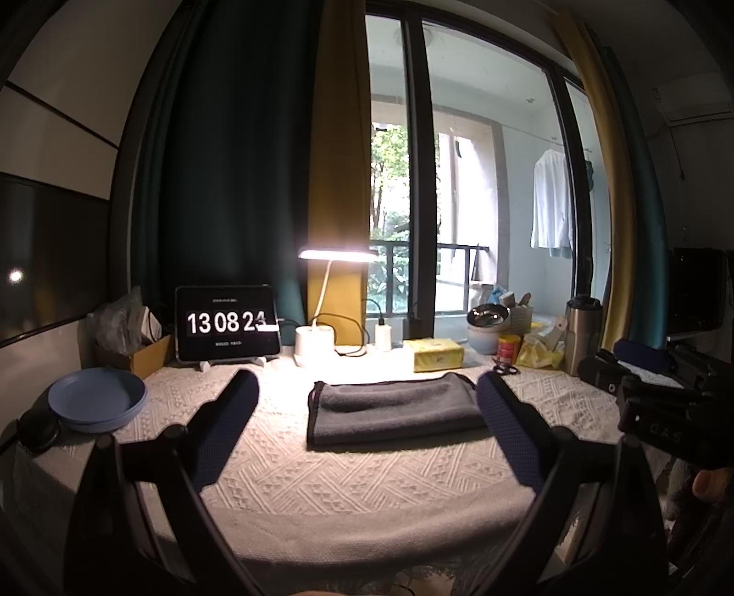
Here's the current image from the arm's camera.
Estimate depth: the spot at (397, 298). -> about 251.1cm
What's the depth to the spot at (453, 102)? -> about 208.1cm
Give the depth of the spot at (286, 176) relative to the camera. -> about 59.3cm
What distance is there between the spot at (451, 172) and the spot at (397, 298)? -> about 144.6cm
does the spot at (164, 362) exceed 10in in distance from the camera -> yes
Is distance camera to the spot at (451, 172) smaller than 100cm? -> no
